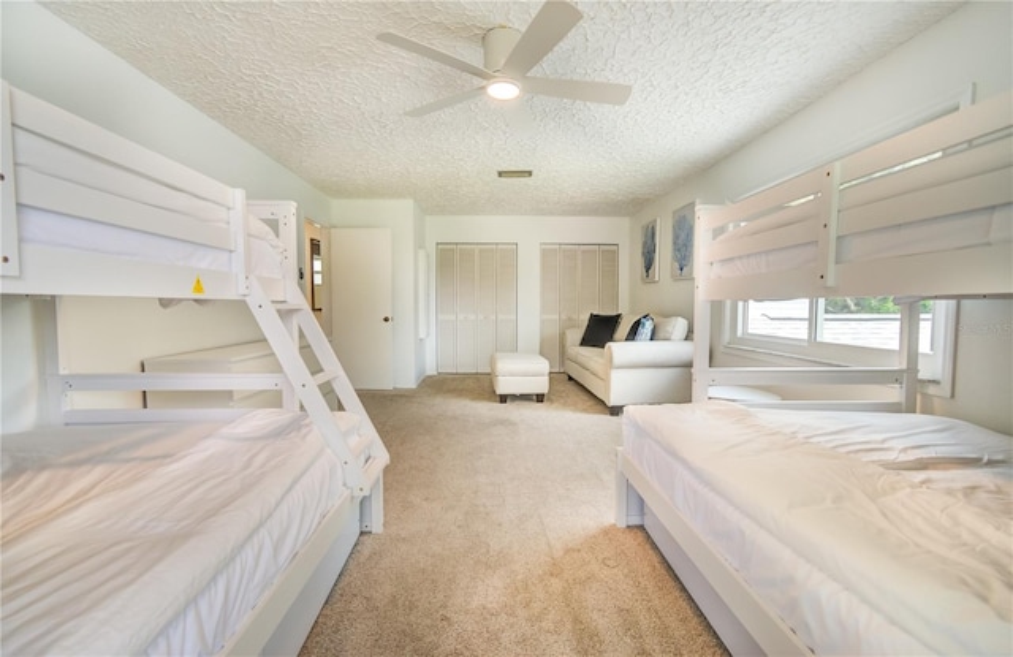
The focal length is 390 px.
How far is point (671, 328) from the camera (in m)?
3.834
